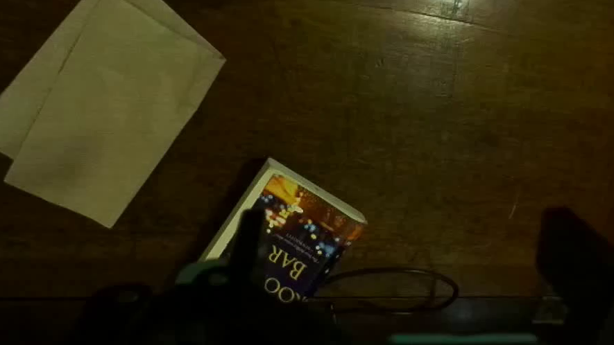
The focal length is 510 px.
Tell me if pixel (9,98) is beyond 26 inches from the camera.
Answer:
no
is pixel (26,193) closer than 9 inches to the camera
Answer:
no
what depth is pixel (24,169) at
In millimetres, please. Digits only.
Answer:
393
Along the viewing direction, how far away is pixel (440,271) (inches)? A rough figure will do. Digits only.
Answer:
20
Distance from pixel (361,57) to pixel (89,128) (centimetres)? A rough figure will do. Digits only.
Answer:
22
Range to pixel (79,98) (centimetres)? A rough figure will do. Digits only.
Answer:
38
